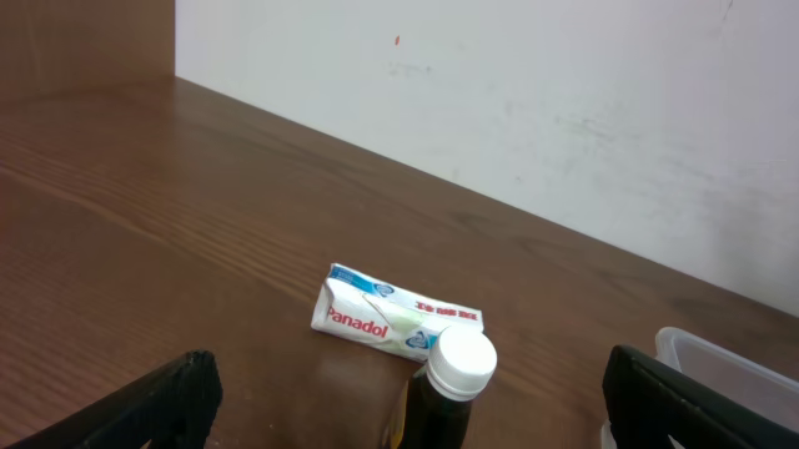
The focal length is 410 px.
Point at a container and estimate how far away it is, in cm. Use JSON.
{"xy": [733, 376], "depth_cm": 26.0}
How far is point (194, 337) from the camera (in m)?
0.282
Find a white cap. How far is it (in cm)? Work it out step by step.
Pixel: (462, 362)
Edges: (444, 396), (477, 330)
Apparent span = √((477 − 444)² + (396 − 330)²) = 74 px
Real span ≈ 3.4 cm
Distance from the camera = focal length × real span ÷ apparent span = 410 × 3.4 ÷ 74 = 18.8 cm
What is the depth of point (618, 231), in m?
0.596
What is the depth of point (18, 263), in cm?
29.1
